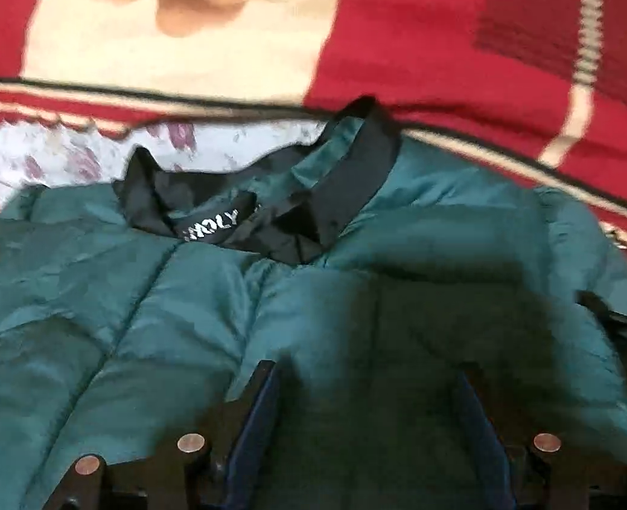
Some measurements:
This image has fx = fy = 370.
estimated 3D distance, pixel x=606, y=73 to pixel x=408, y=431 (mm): 217
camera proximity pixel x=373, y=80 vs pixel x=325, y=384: pixel x=325, y=384
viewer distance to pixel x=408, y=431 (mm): 98
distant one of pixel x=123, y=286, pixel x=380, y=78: pixel x=380, y=78
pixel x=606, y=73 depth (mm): 146
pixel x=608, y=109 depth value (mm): 152
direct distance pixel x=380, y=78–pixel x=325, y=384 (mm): 150
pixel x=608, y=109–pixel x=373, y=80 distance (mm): 138
